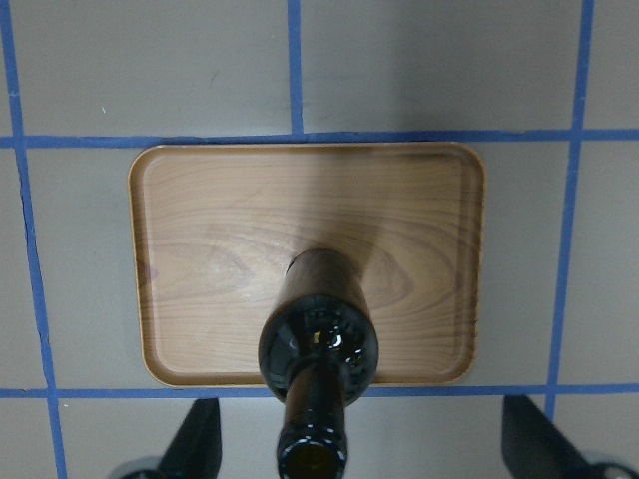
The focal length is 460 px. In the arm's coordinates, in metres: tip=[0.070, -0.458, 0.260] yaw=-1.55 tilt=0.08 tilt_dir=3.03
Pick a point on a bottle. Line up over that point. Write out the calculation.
Bottle: at (318, 353)
Spot straight below the gripper: (345, 305)
Offset right in the image ≈ -0.015 m
Offset up in the image ≈ -0.019 m
Image right, in the arm's axes = (cos(yaw), sin(yaw)) = (cos(-1.55), sin(-1.55)) = (0.021, -1.000)
Image up, in the arm's axes = (-sin(yaw), cos(yaw)) = (1.000, 0.021)
Move = offset right · image right + offset up · image up = -0.015 · (0.021, -1.000) + (-0.019) · (1.000, 0.021) = (-0.019, 0.015) m
Target = tip + move = (0.070, -0.458) + (-0.019, 0.015) = (0.051, -0.443) m
Distance to move = √((-0.019)² + 0.015²) = 0.024 m
Lined up already (within 0.02 m)? 0.024 ≥ 0.02, so no
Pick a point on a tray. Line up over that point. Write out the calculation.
Tray: at (223, 215)
Spot straight below the gripper: (345, 305)
Offset right in the image ≈ -0.103 m
Offset up in the image ≈ 0.035 m
Image right, in the arm's axes = (cos(yaw), sin(yaw)) = (cos(-1.55), sin(-1.55)) = (0.021, -1.000)
Image up, in the arm's axes = (-sin(yaw), cos(yaw)) = (1.000, 0.021)
Move = offset right · image right + offset up · image up = -0.103 · (0.021, -1.000) + 0.035 · (1.000, 0.021) = (0.033, 0.104) m
Target = tip + move = (0.070, -0.458) + (0.033, 0.104) = (0.103, -0.354) m
Distance to move = √(0.033² + 0.104²) = 0.109 m
Lined up already (within 0.02 m)? 0.109 ≥ 0.02, so no
